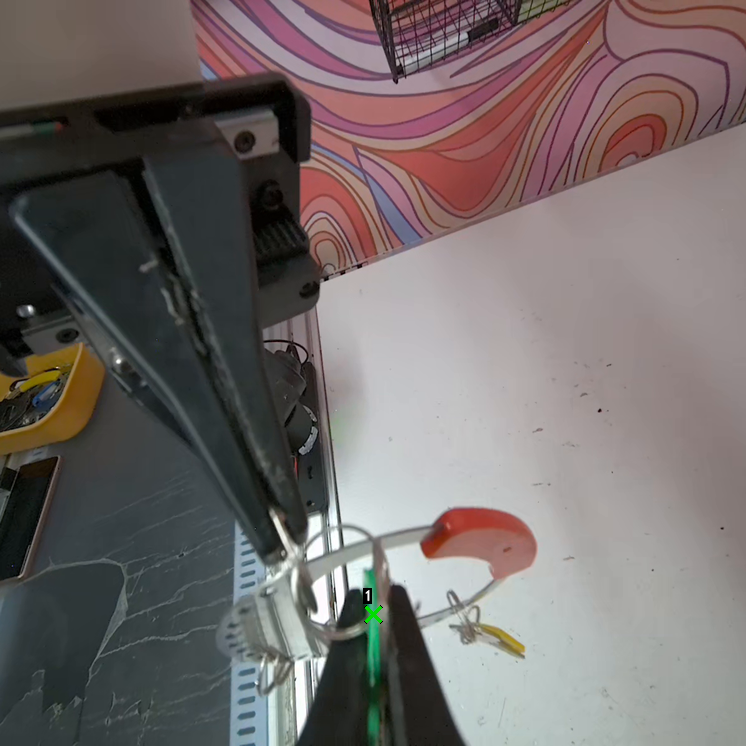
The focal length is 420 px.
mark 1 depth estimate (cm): 8.1
